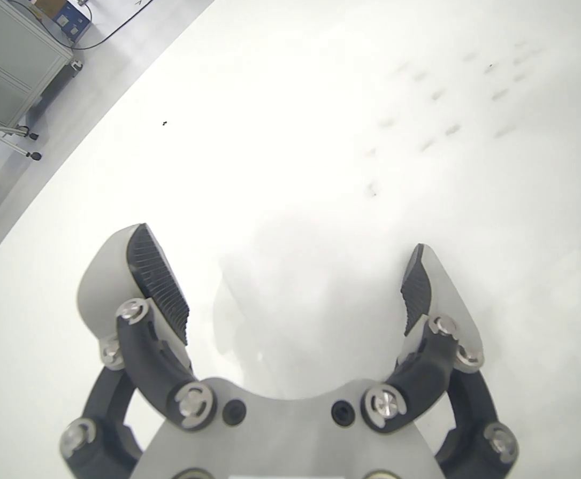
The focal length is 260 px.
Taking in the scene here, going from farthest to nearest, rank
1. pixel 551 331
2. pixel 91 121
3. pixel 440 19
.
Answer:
1. pixel 91 121
2. pixel 440 19
3. pixel 551 331

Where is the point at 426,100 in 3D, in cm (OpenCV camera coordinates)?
(7.5, -7.7, 13.7)

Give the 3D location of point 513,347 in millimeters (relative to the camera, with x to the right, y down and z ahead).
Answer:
(93, 45, 100)

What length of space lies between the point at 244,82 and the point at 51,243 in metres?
0.22

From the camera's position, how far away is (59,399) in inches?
7.00

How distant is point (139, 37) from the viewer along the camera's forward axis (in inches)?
70.98

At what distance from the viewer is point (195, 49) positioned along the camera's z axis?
22.3 cm

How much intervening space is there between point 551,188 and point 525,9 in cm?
11.4

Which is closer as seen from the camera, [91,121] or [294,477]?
[294,477]

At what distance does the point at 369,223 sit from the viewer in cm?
13.2

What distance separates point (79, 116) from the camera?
1.81 meters

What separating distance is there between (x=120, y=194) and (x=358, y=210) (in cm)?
19.0

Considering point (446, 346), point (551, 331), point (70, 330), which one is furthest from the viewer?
point (70, 330)

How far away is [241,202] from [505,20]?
18.9 cm

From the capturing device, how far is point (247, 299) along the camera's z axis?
146 millimetres

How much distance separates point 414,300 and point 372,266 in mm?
28

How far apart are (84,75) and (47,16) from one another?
0.89 metres

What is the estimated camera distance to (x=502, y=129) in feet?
0.39

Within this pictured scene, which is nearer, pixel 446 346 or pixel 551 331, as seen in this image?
pixel 446 346

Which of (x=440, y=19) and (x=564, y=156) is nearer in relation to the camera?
(x=564, y=156)

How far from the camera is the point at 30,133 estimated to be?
6.867 feet

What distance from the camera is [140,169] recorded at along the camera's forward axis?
20.6 cm

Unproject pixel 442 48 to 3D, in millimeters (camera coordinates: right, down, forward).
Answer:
(89, -112, 141)
